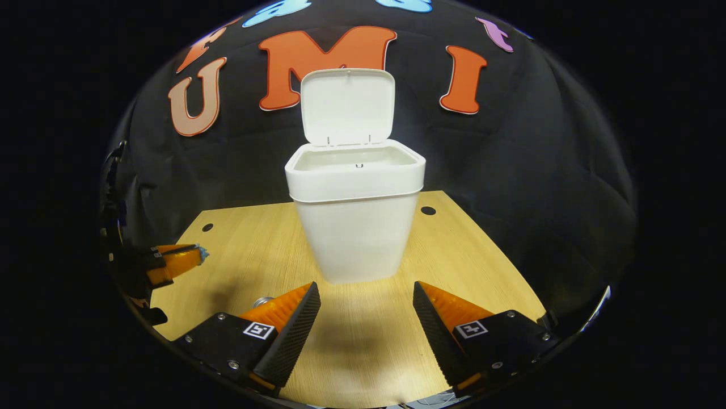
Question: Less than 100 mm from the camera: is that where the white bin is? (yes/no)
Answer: No.

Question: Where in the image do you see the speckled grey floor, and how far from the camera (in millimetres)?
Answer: Not in the image.

